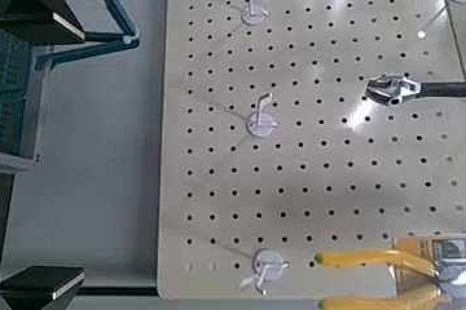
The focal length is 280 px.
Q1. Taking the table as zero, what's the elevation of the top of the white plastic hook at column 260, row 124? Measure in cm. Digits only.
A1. 13.0

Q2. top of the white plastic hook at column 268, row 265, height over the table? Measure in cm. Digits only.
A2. 11.3

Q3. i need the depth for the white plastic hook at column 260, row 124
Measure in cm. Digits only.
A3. 36.5

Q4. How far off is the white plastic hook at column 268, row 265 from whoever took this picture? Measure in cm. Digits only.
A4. 32.2

